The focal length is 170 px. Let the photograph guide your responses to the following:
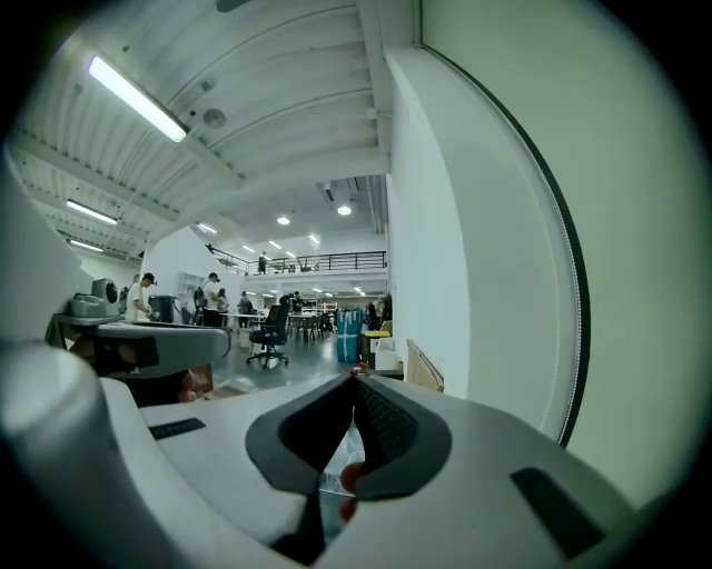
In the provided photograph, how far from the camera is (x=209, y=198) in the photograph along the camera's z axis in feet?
6.28

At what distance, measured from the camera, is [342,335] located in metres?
2.90

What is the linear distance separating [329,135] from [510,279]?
2116 millimetres

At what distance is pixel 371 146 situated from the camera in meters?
1.62

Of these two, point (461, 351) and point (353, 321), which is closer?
point (461, 351)

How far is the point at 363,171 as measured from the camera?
1.71 m

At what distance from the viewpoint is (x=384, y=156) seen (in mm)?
1593

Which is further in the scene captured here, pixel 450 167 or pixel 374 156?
pixel 374 156

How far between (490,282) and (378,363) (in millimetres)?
1429

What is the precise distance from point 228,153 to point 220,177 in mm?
389

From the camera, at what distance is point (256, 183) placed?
185.7cm

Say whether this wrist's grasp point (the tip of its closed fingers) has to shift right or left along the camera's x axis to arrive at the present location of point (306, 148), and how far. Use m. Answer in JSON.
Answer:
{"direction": "left", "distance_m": 0.584}

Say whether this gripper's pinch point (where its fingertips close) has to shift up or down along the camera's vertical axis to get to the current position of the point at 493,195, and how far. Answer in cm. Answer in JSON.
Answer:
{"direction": "up", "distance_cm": 20.0}

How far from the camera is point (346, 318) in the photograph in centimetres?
290.5

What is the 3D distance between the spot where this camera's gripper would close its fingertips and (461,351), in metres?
0.21

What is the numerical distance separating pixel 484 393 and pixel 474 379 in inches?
1.12

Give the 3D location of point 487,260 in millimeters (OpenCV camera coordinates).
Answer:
(179, -35, 195)

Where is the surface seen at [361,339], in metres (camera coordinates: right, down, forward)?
(0.069, 0.981, 2.982)

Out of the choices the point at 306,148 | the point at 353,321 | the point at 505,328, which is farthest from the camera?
the point at 353,321

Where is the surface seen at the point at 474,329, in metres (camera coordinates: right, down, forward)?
(0.153, 0.057, 0.190)

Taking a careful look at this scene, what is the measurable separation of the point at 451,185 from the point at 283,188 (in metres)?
2.33

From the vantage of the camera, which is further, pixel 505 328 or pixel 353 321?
pixel 353 321

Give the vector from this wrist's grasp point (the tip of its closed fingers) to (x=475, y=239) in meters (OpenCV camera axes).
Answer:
(0.173, -0.118, 0.096)

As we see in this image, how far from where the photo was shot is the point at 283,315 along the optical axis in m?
2.69

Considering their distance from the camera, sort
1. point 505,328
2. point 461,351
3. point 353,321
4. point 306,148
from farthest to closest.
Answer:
point 353,321 → point 306,148 → point 461,351 → point 505,328

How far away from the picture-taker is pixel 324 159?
1.72 m

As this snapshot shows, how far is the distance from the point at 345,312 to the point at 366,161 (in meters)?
2.30
